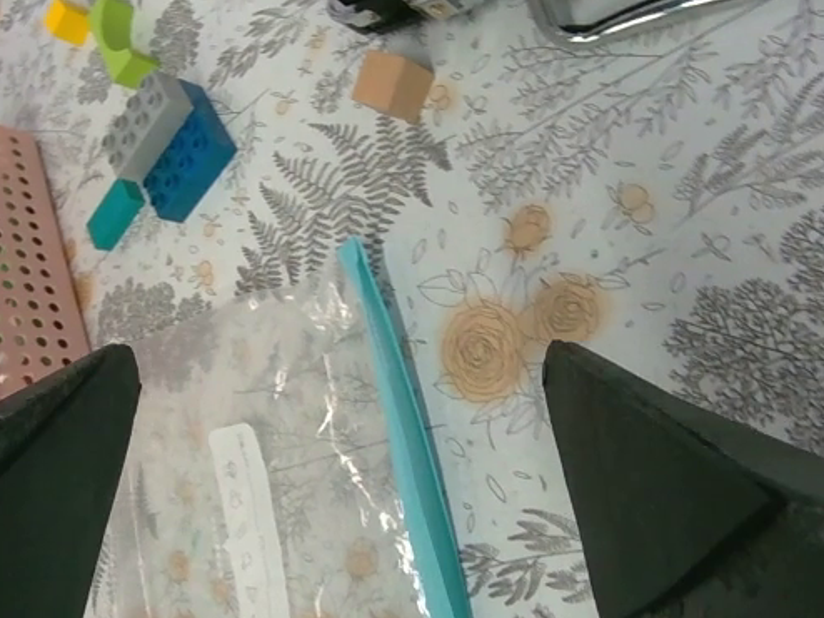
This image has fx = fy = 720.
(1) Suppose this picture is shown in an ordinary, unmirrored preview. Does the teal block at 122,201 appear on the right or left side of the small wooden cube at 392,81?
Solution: Left
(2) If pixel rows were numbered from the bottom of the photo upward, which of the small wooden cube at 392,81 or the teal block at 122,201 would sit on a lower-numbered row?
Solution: The teal block
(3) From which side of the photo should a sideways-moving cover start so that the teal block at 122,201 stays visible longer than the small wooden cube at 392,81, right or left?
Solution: Right
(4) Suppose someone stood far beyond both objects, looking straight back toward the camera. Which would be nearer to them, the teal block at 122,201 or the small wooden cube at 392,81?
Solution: The teal block
